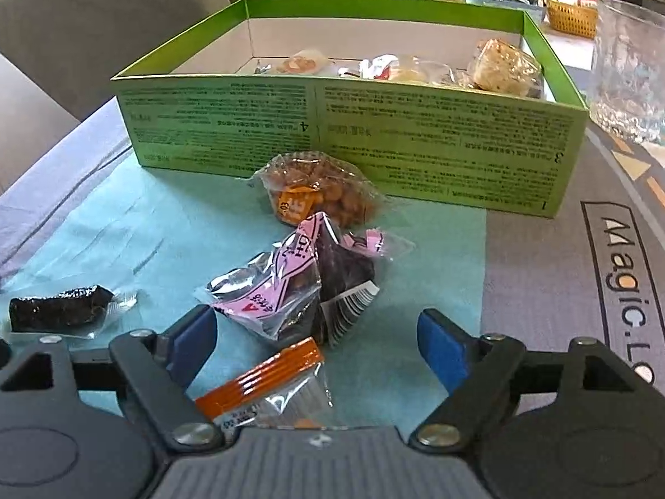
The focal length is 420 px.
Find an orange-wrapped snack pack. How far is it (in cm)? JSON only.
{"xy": [305, 183], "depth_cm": 19.4}
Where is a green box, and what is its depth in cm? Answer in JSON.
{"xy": [195, 107], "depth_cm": 23.1}
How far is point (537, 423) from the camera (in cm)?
5.3
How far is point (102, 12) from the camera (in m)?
0.545
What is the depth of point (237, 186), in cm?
25.1
